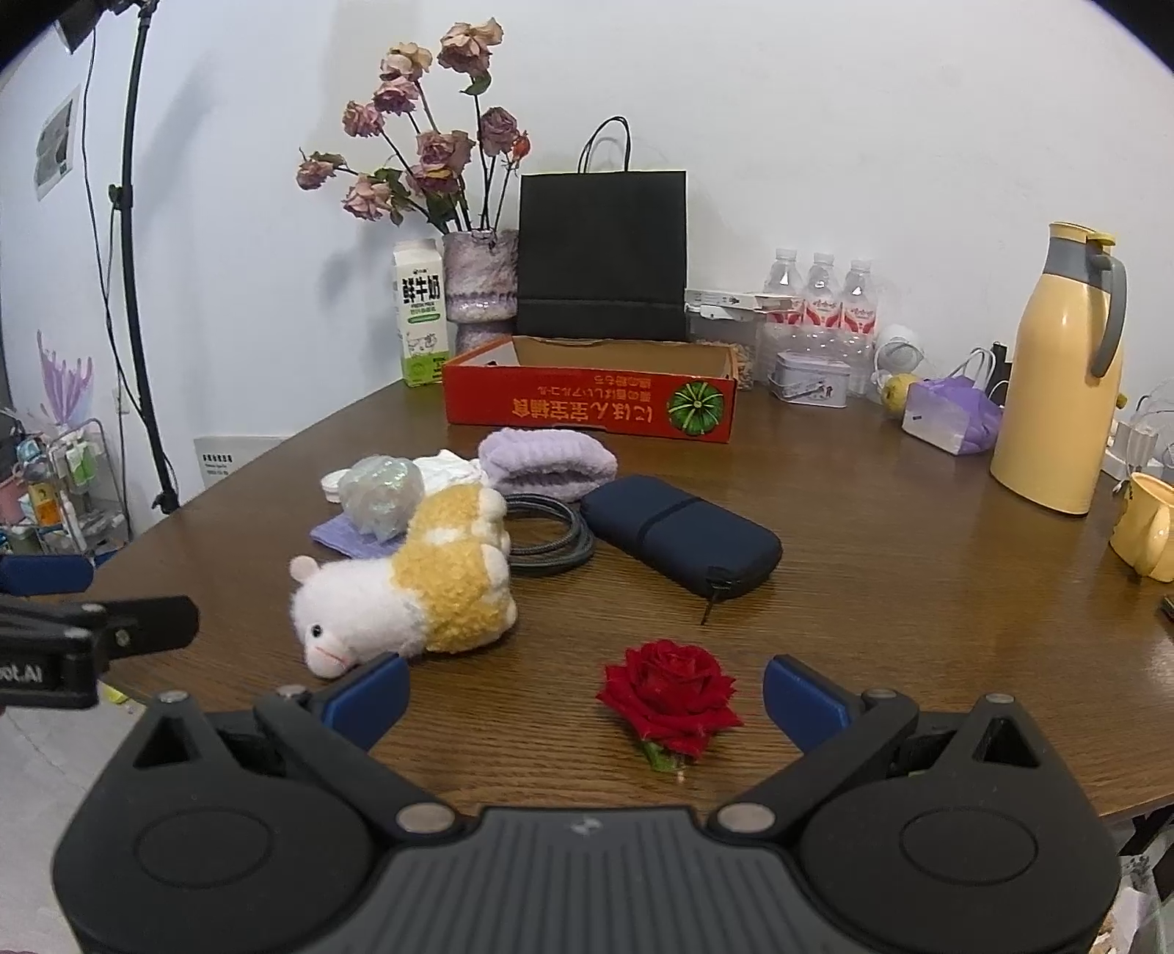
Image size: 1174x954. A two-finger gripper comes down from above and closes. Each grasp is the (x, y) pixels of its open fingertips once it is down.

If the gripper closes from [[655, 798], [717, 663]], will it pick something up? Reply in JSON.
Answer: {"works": true}

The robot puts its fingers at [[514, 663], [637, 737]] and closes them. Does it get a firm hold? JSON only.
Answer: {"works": false, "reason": "finger_hits_object"}

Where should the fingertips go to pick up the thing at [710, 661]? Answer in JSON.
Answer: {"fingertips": [[597, 680], [734, 755]]}

